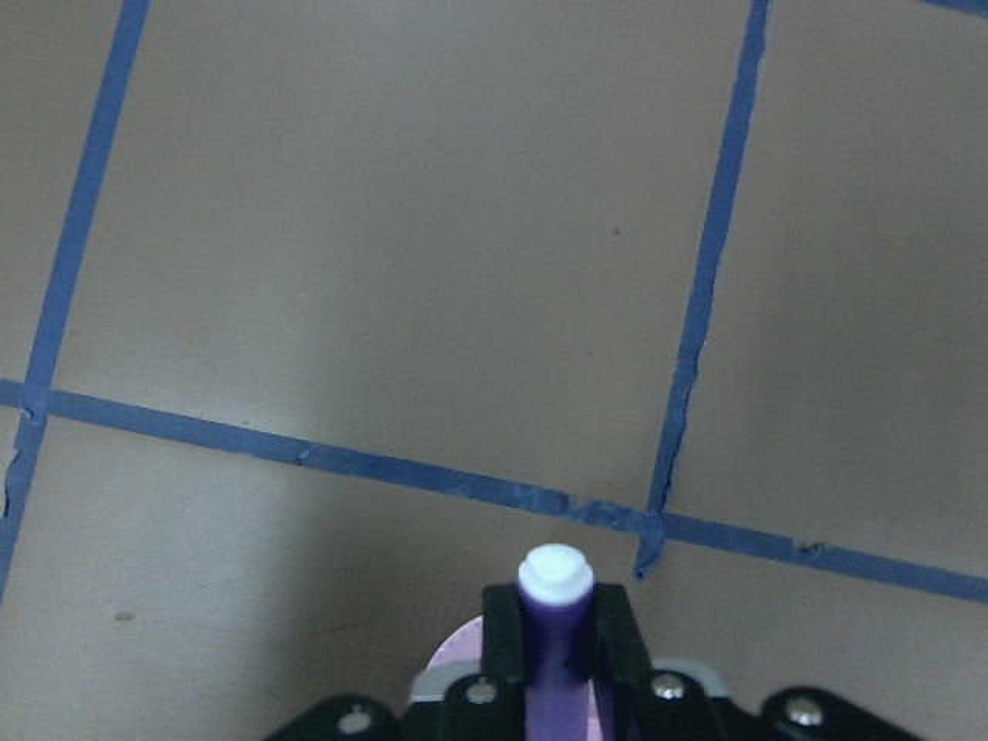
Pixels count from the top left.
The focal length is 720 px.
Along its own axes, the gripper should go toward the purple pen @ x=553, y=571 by 0.1 cm to the left and 1.6 cm up.
